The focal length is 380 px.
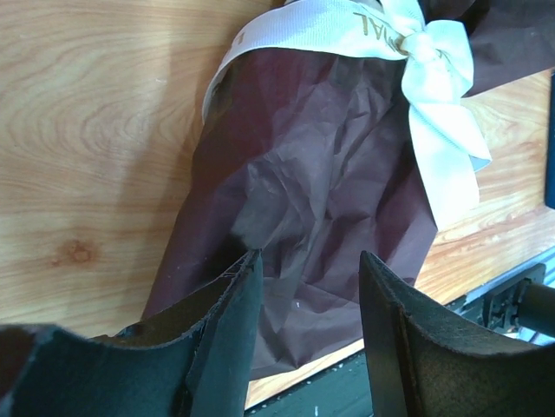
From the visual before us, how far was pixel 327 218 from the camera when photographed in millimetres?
188

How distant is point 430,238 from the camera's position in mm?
195

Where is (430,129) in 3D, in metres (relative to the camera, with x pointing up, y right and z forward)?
(0.037, 0.072, 0.170)

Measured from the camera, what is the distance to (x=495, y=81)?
20.0 centimetres

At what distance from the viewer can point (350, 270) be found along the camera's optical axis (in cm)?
18.8

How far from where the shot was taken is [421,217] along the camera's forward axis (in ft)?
0.617

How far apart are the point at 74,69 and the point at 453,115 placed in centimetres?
15.9

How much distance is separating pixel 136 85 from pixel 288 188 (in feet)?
0.254

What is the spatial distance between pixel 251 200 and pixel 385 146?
0.087 metres

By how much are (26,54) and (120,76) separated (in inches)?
1.21

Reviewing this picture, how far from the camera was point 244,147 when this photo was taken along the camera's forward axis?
5.49 inches

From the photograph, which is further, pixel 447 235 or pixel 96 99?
pixel 447 235

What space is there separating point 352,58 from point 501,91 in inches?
11.57

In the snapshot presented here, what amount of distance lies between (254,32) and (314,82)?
3.2 cm

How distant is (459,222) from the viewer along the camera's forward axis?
356mm

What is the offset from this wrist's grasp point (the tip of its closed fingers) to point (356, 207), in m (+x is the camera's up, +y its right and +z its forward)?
(0.020, 0.028, 0.042)

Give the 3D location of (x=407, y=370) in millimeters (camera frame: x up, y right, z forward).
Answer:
(-32, 26, 72)

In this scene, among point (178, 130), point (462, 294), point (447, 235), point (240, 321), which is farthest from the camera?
point (462, 294)

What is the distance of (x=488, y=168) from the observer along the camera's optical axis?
376mm

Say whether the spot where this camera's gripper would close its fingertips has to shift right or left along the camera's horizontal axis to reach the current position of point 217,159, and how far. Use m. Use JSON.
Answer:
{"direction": "left", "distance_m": 0.035}

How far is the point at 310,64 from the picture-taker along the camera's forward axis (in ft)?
0.479

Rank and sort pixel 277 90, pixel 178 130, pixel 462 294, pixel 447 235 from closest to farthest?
pixel 277 90 < pixel 178 130 < pixel 447 235 < pixel 462 294

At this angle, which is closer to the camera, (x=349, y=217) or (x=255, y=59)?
(x=255, y=59)

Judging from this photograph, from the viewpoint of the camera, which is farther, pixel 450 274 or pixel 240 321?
pixel 450 274

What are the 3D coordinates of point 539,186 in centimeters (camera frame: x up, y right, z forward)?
(3.1, 36.5, 48.7)

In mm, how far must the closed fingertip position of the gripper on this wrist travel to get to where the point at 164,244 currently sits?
73

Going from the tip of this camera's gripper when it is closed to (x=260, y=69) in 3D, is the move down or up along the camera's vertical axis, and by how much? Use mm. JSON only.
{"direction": "up", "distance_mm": 72}
